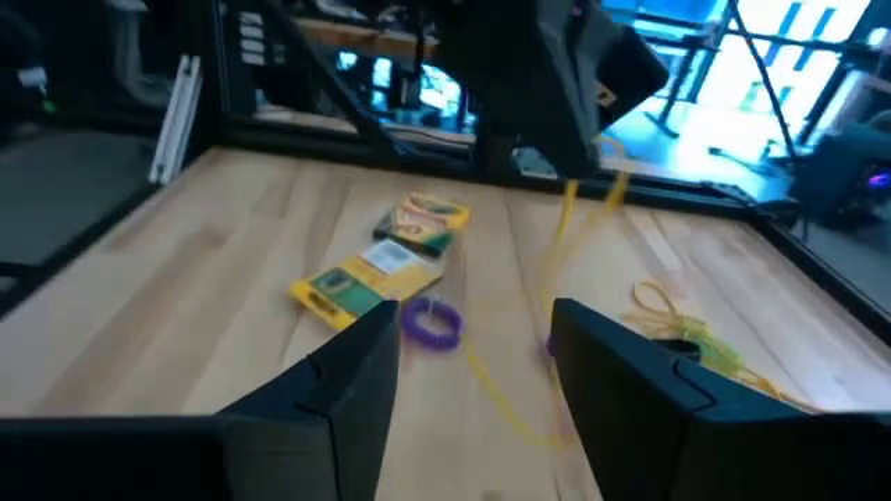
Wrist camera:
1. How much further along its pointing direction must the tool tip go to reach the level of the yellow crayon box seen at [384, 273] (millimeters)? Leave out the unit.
263
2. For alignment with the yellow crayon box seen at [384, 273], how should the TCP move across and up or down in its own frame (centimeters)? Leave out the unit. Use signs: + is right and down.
[-6.1, 10.2]
